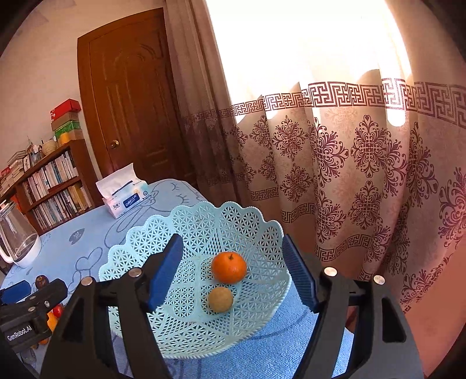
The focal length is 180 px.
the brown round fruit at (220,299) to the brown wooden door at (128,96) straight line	1487 mm.
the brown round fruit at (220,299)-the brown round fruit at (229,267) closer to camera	The brown round fruit at (220,299).
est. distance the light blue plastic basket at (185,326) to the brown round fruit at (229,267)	82 mm.
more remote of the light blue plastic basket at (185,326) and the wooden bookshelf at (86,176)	The wooden bookshelf.
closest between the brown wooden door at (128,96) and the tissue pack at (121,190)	The tissue pack.
